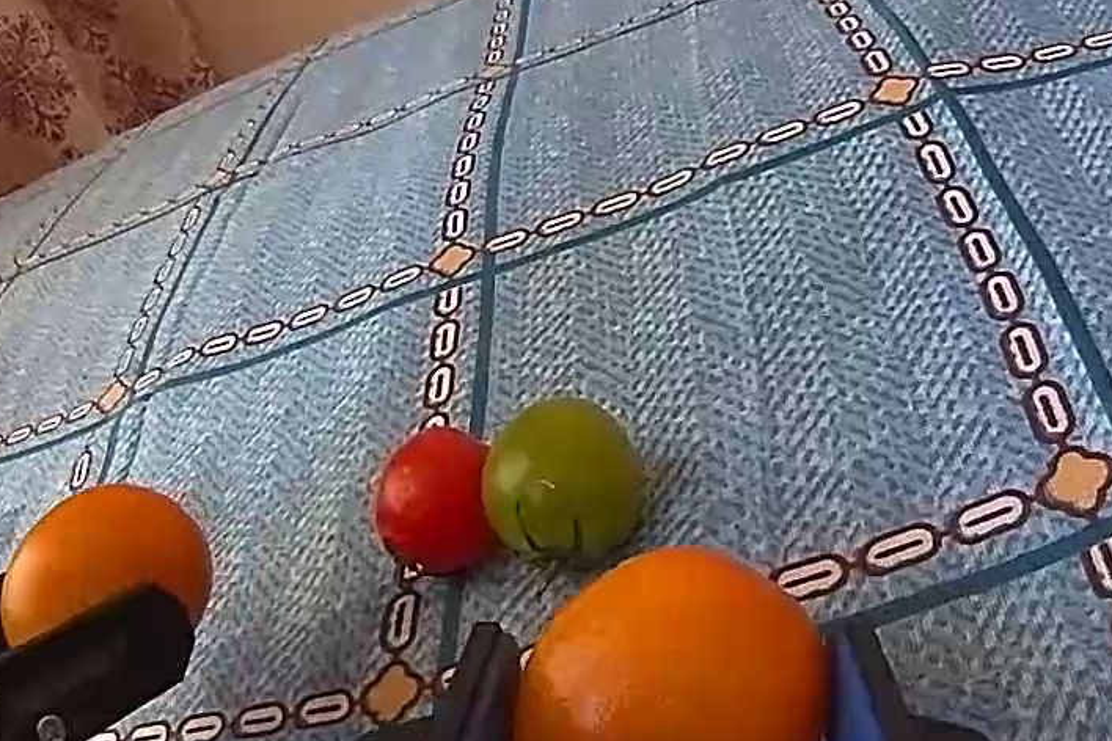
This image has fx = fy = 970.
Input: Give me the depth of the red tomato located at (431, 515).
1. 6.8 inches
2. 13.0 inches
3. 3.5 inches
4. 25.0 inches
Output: 1
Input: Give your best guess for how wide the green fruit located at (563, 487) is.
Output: 1.1 inches
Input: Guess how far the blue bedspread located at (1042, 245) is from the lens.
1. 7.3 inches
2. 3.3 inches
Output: 1
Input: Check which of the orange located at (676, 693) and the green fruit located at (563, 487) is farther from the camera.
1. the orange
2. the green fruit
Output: 2
